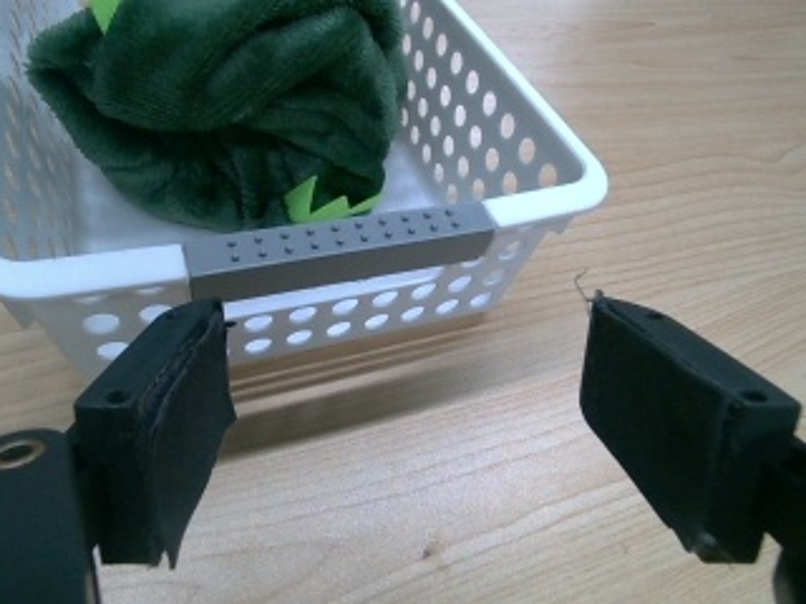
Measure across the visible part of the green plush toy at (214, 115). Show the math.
Physical size ≈ 12.2 cm
Edge pixels: (59, 115), (399, 115)
Apparent size = 399 - 59 = 340 px
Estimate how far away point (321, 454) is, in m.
0.180
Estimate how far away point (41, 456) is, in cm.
6.2
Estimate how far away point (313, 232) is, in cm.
13.4
